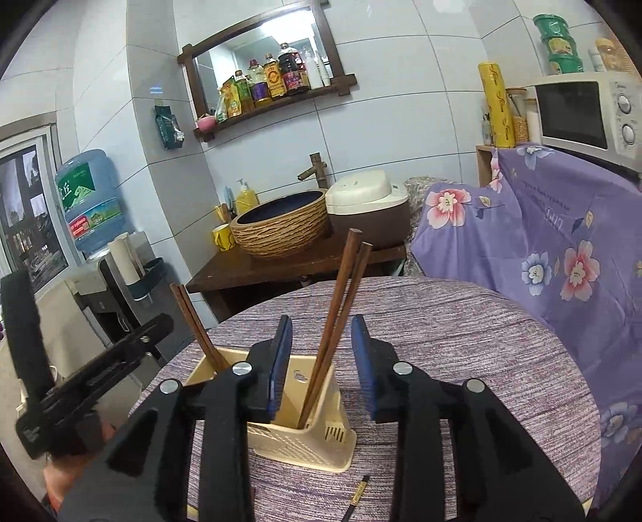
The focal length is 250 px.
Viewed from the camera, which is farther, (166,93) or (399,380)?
(166,93)

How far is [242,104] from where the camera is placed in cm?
85.3

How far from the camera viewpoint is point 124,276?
0.659m

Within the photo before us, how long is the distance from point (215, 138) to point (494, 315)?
1250mm

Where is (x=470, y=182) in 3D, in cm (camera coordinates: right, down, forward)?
(70.7, -36.6, 97.4)

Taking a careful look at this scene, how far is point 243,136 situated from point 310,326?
94.4 cm

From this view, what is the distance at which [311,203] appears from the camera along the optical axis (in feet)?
2.465

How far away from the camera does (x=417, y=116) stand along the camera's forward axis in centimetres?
87.9

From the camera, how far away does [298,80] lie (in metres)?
0.765

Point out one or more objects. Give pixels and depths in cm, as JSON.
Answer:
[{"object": "cream plastic utensil holder", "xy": [317, 437], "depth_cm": 14.8}, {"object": "purple woven cloth", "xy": [461, 345], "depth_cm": 31.6}]

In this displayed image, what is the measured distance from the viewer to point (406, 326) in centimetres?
39.2

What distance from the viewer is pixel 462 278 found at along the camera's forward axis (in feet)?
1.942

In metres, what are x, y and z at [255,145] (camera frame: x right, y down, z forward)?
(-0.301, -0.521, 1.017)

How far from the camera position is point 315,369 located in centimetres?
18.0

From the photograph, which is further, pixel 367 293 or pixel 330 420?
pixel 367 293

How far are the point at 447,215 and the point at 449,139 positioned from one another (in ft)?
1.841

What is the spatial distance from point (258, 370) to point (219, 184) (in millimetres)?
1218

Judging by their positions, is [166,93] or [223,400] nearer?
[223,400]
